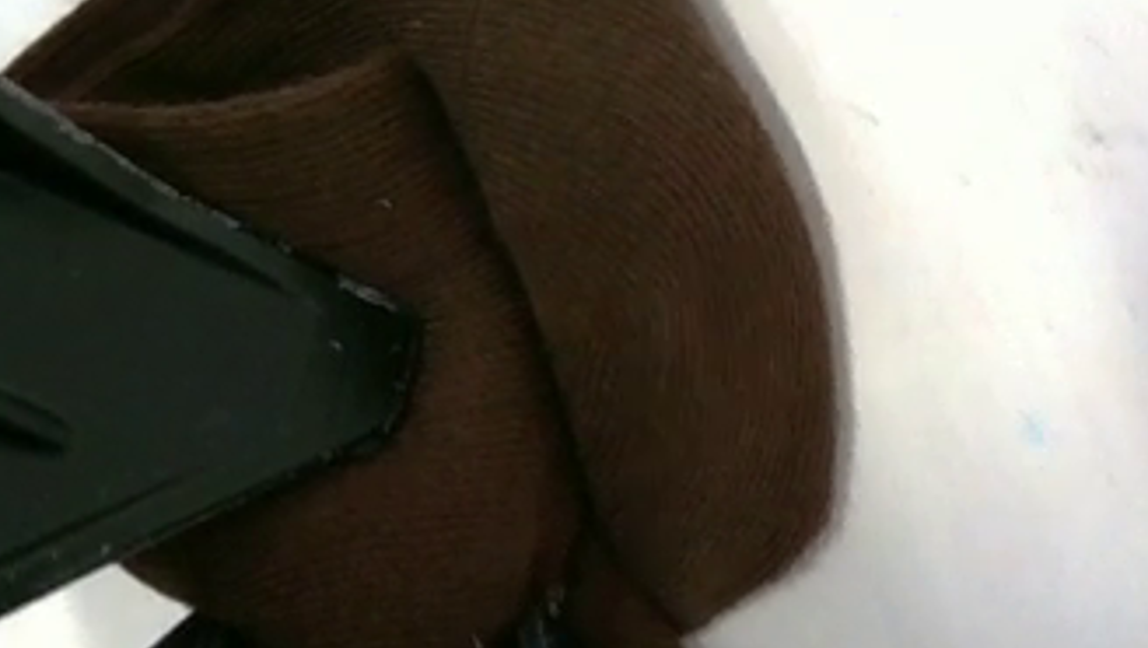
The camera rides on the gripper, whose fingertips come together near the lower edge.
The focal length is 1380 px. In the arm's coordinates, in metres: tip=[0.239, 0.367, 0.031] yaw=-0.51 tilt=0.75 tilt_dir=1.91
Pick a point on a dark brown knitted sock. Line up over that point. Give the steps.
Dark brown knitted sock: pixel (442, 78)
Going straight down, the gripper lands at: (378, 629)
Gap right in the image ≈ 0.008 m
Gap up in the image ≈ 0.059 m
Image right, in the arm's axes = (cos(yaw), sin(yaw)) = (cos(-0.51), sin(-0.51)) = (0.873, -0.488)
Image up, in the arm's axes = (-sin(yaw), cos(yaw)) = (0.488, 0.873)
Move = gap right · image right + gap up · image up = 0.008 · (0.873, -0.488) + 0.059 · (0.488, 0.873) = (0.036, 0.048) m
Target = tip + move = (0.239, 0.367) + (0.036, 0.048) = (0.275, 0.415) m
Length of the move = √(0.036² + 0.048²) = 0.060 m
Lined up before moving (within 0.02 m)? 0.060 ≥ 0.02, so no
